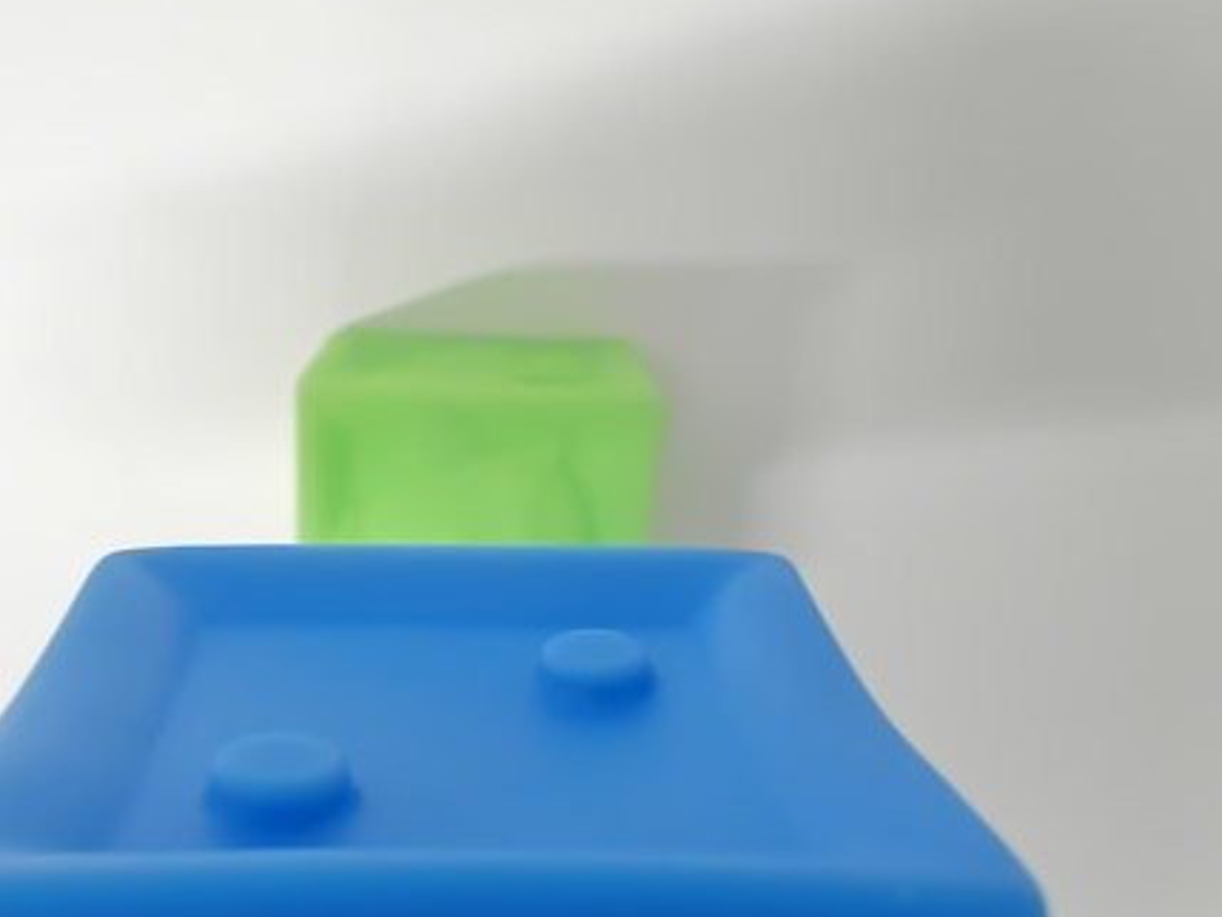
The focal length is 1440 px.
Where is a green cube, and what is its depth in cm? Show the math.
Position in the image: (434, 434)
Endpoints: (300, 435), (659, 435)
Apparent size = 659 - 300 = 359 px
Physical size ≈ 5.2 cm
Distance = focal length * physical size / apparent size = 1440 * 5.2 / 359 = 20.9 cm
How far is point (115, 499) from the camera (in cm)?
26.4
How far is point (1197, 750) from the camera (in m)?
0.28
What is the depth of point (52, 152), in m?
0.25
